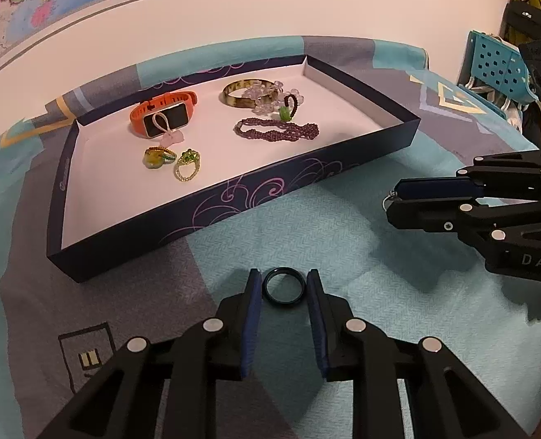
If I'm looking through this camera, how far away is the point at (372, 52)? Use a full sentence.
The distance between the camera and the point at (372, 52) comes out to 387 mm.
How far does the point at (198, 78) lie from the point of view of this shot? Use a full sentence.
Measured from the camera, the point at (198, 78) is 244 mm away.
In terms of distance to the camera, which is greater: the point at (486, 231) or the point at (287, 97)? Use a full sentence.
Given the point at (486, 231) and the point at (287, 97), the farther one from the lens is the point at (287, 97).
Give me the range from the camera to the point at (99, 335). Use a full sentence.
Along the camera's viewing axis, the point at (99, 335) is 105 mm out.
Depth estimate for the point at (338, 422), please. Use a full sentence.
Measured from the camera, the point at (338, 422) is 84 mm away.
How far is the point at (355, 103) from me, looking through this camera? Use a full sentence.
The estimated depth of the point at (355, 103) from the camera is 248 mm.
